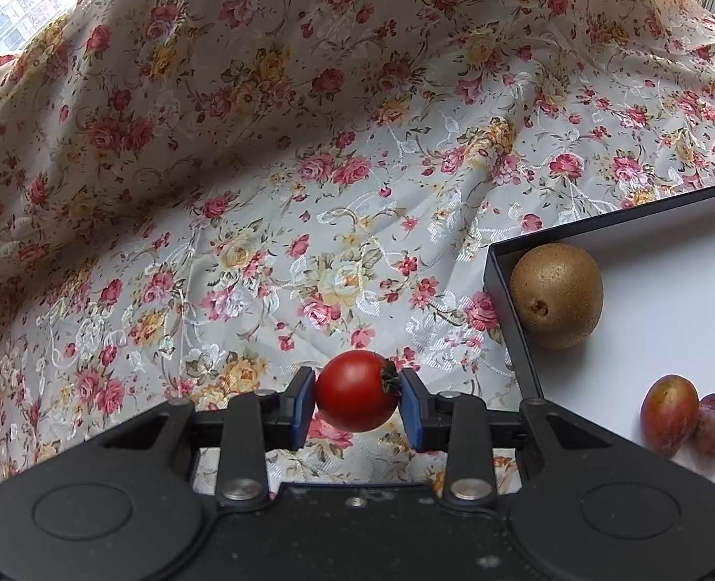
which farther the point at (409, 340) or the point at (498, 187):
The point at (498, 187).
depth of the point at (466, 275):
22.3 cm.
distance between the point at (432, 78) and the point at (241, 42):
14.5 cm.
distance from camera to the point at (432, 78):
26.5 cm.
